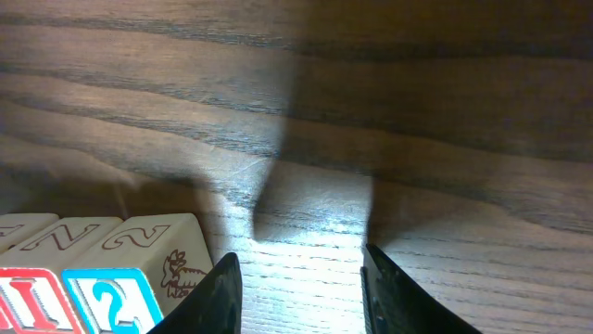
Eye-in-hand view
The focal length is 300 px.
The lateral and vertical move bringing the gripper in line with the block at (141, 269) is 41 mm left and 11 mm up.
